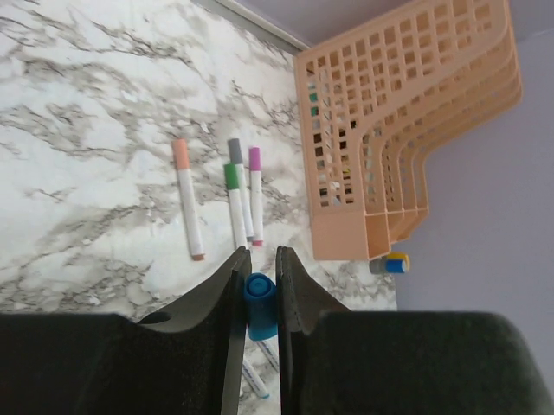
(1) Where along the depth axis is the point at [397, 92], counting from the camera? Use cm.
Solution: 43.3
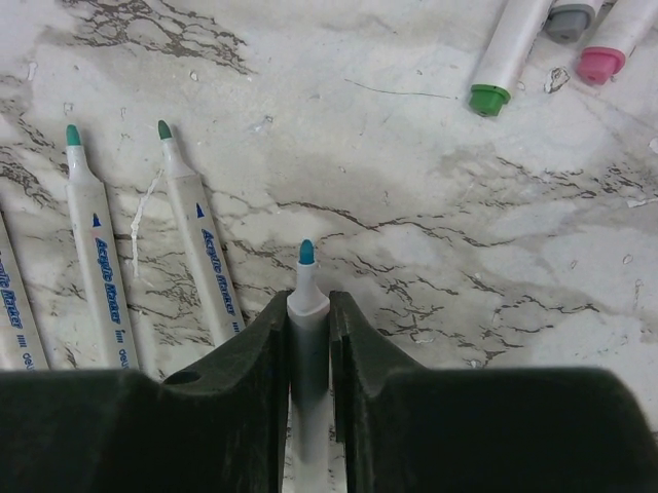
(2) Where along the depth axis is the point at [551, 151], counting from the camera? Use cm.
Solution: 13.7
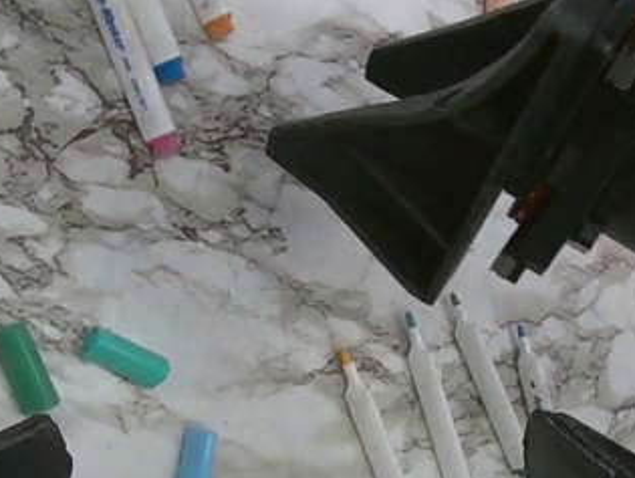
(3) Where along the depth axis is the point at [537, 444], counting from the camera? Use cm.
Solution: 13.9
